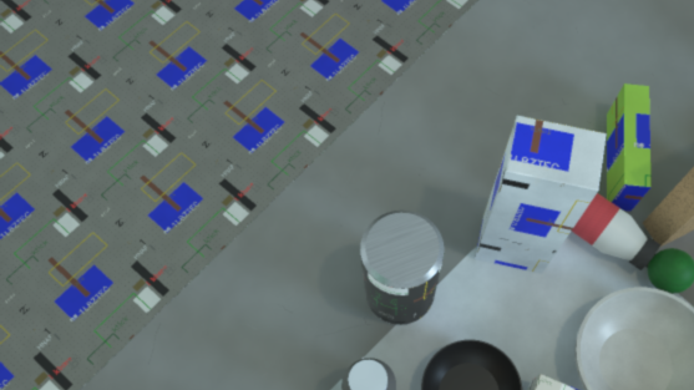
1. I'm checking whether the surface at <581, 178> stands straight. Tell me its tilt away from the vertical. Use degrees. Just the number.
89
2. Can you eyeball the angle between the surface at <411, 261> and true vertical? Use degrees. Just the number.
90
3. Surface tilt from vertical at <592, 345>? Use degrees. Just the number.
55
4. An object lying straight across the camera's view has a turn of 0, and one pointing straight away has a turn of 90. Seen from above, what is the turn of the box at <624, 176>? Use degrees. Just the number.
82
